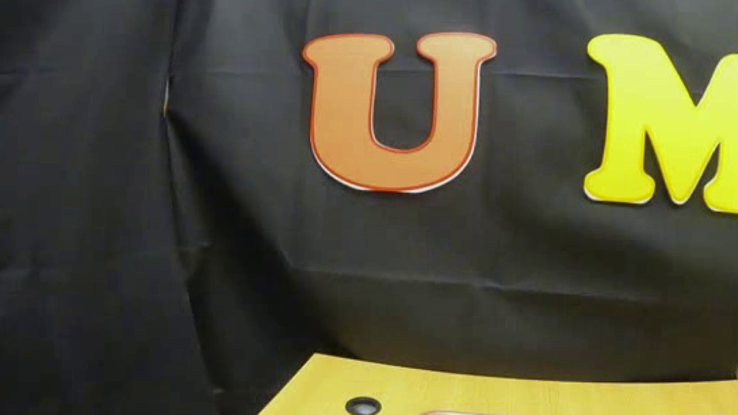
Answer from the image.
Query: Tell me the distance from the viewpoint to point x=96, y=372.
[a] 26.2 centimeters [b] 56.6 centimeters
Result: [b] 56.6 centimeters
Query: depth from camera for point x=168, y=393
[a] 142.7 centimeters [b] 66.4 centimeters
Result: [b] 66.4 centimeters
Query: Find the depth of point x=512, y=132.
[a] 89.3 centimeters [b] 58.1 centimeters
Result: [b] 58.1 centimeters
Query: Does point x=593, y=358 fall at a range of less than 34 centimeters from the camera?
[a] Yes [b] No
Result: [b] No
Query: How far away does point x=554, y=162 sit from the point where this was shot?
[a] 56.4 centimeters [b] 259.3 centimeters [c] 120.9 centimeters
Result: [a] 56.4 centimeters
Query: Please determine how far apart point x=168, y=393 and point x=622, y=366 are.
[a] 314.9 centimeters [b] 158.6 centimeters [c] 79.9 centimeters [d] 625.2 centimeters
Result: [c] 79.9 centimeters
